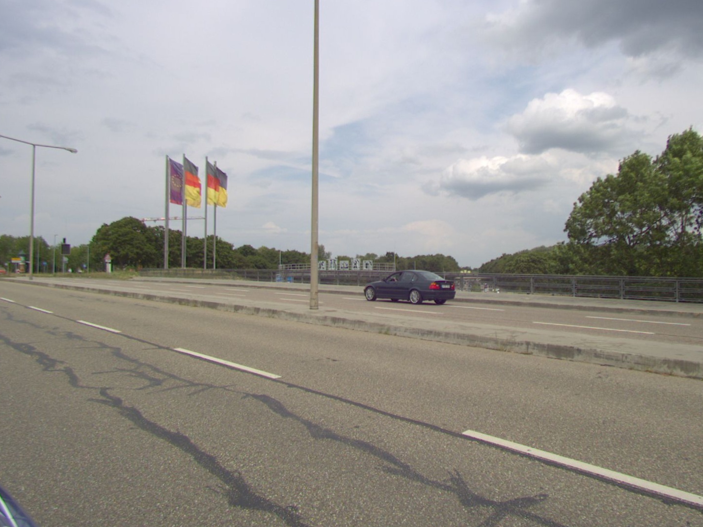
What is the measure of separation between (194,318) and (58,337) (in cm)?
360

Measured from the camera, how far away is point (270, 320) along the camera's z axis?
496 inches

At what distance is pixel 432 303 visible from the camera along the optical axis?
19.1 m

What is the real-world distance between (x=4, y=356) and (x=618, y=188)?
25.0 m

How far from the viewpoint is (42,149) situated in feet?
129

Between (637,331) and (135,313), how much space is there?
1365 centimetres

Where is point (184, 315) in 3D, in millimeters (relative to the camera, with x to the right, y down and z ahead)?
(-4726, 1434, 14379)

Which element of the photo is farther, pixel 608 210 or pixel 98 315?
pixel 608 210

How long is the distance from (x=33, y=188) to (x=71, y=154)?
3.89m

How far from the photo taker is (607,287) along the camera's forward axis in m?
24.1

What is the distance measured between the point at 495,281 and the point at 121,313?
61.2 ft

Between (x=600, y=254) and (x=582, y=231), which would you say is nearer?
(x=582, y=231)

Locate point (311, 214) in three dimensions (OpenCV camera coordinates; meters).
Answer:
(-0.99, -1.23, 12.66)

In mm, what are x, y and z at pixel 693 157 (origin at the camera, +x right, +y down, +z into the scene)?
(14094, -4241, 19094)

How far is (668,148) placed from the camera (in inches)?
887

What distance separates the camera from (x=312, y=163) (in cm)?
1268

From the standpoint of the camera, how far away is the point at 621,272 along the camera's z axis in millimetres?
23259

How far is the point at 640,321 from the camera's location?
14401mm

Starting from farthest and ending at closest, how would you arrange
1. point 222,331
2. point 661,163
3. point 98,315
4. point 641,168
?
point 661,163 > point 641,168 > point 98,315 > point 222,331

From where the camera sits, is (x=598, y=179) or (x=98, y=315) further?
(x=598, y=179)

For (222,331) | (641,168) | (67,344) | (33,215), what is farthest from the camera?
(33,215)

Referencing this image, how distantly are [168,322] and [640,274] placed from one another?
2385 centimetres

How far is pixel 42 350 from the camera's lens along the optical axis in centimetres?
907
